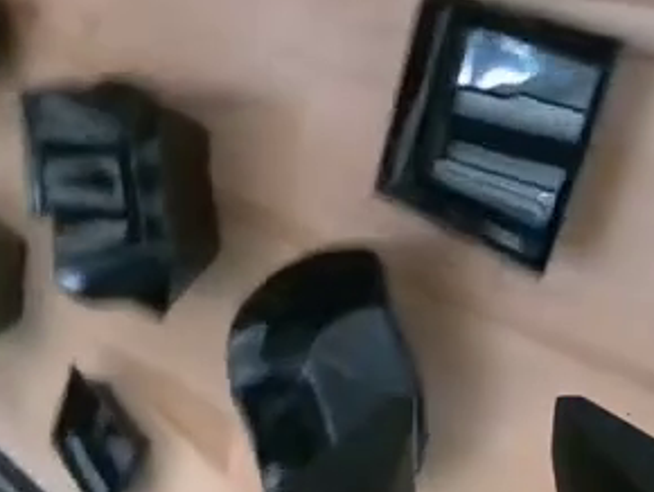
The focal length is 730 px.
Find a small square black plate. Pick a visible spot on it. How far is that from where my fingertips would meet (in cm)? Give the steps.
Where the fingertips would meet: pixel (496, 422), depth: about 10.9 cm
Small square black plate: pixel (508, 71), depth: about 19.6 cm
Ahead = object depth - fingertip depth = 19.6 - 10.9 = 8.7 cm
Right of the fingertips: about 1.2 cm
Down from the fingertips: about -7.9 cm
Total distance = sqrt(ahead^2 + right^2 + down^2) = sqrt(8.7^2 + 1.2^2 + (-7.9)^2) = 11.8 cm
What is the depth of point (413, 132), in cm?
21.5
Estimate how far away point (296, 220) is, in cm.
26.8
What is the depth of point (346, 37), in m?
0.239
